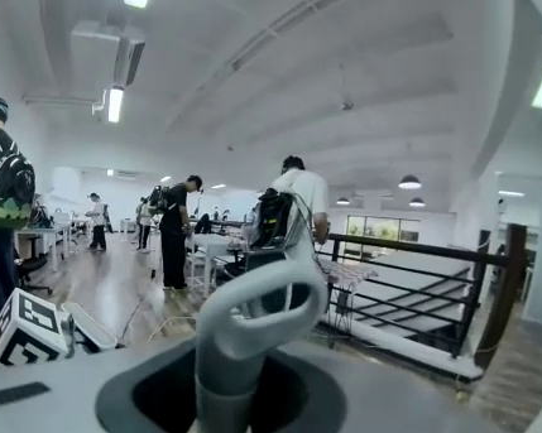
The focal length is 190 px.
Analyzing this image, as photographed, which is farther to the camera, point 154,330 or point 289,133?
point 289,133

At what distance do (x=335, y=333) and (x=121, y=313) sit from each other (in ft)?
7.403

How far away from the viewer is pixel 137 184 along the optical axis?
428.1 cm

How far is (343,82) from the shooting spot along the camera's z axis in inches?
120.26

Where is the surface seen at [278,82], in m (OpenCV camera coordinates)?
(0.223, -2.399, 3.157)

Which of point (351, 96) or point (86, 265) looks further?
point (351, 96)

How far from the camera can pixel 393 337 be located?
1.559 meters

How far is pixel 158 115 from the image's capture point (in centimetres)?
349.3

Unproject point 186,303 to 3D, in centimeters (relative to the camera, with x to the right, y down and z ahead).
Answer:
(-99.9, 106.2, 200.4)

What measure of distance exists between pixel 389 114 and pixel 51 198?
8207 millimetres

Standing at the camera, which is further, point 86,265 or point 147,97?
point 147,97

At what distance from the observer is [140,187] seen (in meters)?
4.348

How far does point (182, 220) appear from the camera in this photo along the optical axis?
87.20 inches

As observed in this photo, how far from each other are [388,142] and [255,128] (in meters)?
3.470

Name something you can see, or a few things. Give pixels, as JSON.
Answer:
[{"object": "broom handle", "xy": [228, 376]}]

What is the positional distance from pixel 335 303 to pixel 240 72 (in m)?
3.668

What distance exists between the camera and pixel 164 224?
2165 millimetres

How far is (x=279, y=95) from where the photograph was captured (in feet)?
11.542
